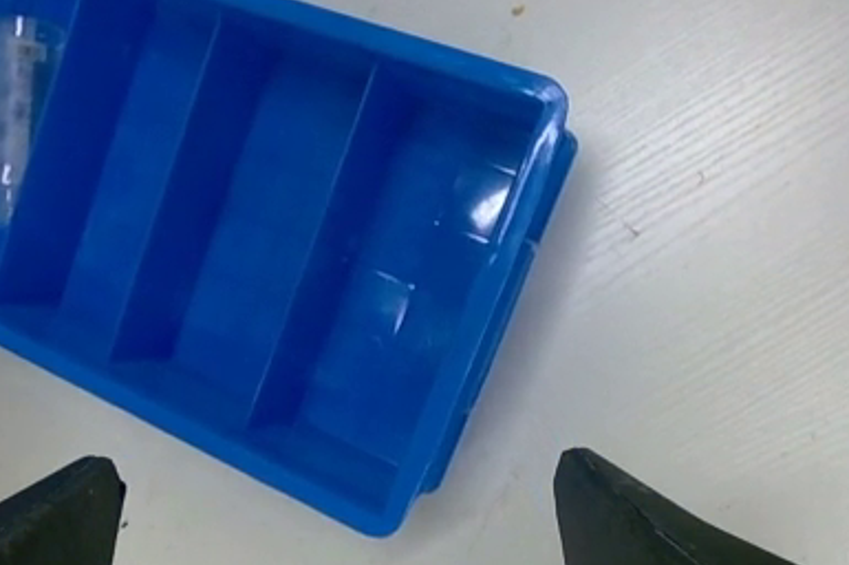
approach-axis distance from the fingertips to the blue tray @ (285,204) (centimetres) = 27.4
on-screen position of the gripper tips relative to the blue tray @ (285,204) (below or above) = below
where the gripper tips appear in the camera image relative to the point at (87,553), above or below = above
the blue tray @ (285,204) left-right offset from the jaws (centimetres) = 3.6 to the left
